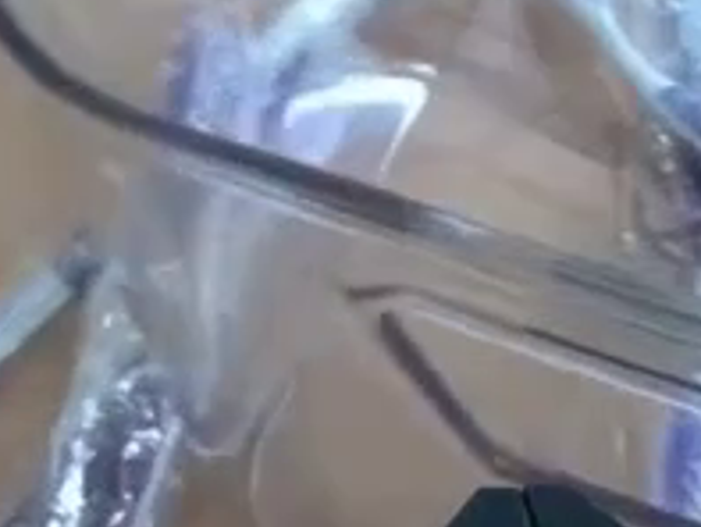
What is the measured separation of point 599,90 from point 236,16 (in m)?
0.08

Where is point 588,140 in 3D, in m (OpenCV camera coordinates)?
(0.050, -0.025, 0.238)

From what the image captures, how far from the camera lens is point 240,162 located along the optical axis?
0.22 m

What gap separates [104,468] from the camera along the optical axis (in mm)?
183

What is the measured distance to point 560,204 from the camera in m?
0.23

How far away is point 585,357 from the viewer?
0.20 meters

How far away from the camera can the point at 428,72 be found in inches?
9.87

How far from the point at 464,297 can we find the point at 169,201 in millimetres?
60

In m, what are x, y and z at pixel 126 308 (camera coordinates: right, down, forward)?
(-0.039, 0.008, 0.207)

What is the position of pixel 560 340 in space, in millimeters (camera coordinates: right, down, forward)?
(38, 14, 202)

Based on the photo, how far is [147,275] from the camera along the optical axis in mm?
212

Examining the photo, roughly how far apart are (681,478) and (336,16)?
0.13 meters

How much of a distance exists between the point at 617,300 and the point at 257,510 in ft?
0.24

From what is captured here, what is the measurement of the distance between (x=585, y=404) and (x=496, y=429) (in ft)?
0.05

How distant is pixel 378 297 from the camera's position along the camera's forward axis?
21.0 centimetres

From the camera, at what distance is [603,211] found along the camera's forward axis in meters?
0.22

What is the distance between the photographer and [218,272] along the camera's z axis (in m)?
0.21
